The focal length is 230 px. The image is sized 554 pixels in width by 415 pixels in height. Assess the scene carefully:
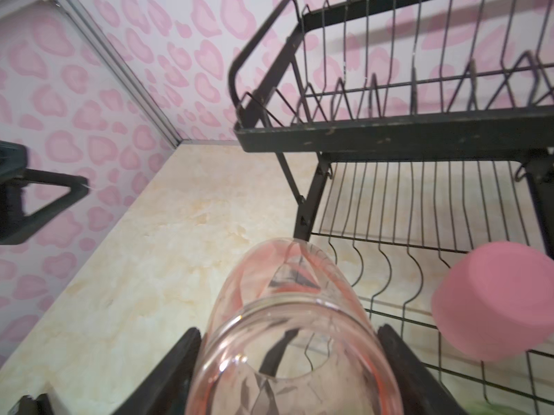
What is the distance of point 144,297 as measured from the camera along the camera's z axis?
17.58 inches

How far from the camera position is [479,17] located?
26.8cm

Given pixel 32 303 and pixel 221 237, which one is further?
pixel 32 303

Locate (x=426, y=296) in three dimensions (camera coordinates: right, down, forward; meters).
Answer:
(0.180, 0.100, 0.270)

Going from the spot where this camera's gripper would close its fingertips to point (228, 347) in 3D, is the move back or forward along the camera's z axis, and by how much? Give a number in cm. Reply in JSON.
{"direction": "back", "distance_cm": 2.4}

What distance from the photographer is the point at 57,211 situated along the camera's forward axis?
210mm

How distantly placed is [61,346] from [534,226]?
77.7 centimetres

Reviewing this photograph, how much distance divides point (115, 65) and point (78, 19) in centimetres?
9.6

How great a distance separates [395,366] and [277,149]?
0.433ft

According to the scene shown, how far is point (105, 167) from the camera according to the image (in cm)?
65.7

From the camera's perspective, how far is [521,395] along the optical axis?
197 millimetres

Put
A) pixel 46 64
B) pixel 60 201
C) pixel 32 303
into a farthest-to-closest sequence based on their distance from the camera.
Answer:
pixel 32 303, pixel 46 64, pixel 60 201

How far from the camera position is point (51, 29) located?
20.92 inches

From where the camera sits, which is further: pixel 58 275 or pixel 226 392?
pixel 58 275

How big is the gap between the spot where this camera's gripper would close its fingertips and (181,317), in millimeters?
361

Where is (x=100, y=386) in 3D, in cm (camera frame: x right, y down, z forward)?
(-27.8, 26.5, 37.7)

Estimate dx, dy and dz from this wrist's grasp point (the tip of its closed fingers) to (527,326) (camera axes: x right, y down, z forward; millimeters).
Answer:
(168, 25, 56)

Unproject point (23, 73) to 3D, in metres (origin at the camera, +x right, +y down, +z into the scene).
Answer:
(-0.528, -0.263, 0.508)

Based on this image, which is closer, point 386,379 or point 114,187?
point 386,379

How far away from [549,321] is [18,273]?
86.0 centimetres

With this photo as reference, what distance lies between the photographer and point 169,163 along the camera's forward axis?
0.705m

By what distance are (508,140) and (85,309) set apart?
2.170ft

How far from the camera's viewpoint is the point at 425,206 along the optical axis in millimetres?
340

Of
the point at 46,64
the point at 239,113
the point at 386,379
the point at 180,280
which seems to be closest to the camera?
the point at 386,379

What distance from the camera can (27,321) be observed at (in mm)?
565

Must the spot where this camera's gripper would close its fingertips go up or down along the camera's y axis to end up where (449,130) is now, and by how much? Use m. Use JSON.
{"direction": "up", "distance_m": 0.087}

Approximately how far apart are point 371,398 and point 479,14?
0.398 meters
